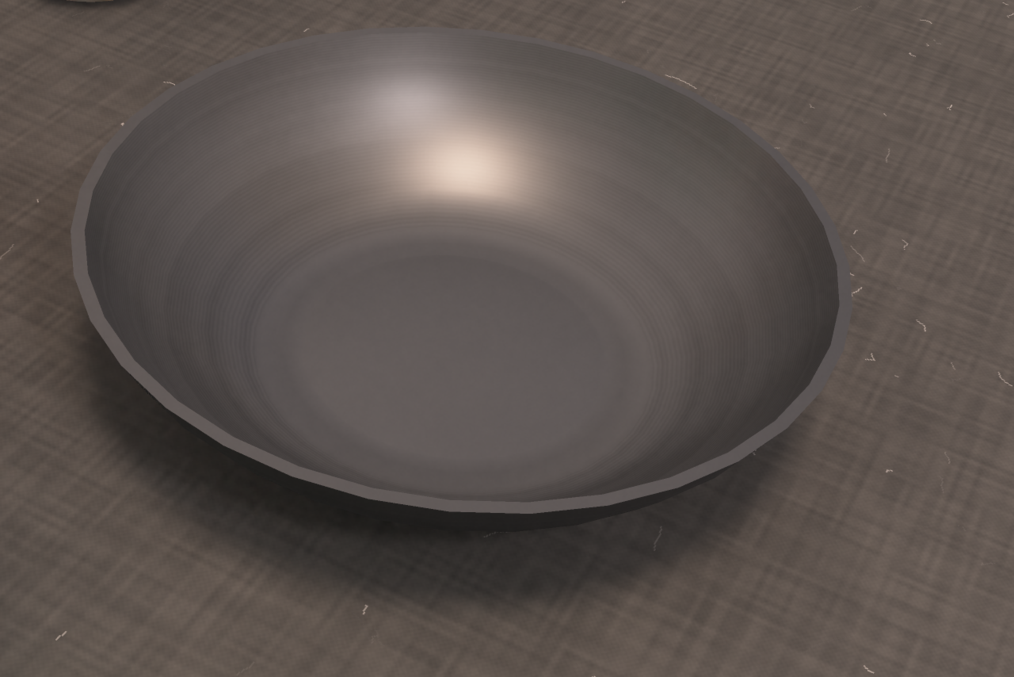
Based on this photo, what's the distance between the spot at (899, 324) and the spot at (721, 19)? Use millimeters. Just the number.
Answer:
156
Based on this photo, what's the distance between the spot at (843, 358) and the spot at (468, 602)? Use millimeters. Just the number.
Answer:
130
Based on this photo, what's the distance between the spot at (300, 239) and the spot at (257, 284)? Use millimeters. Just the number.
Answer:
21
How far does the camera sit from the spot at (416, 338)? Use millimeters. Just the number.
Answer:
405
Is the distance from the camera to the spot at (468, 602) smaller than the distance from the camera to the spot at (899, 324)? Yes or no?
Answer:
yes
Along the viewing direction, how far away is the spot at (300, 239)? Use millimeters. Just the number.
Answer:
424
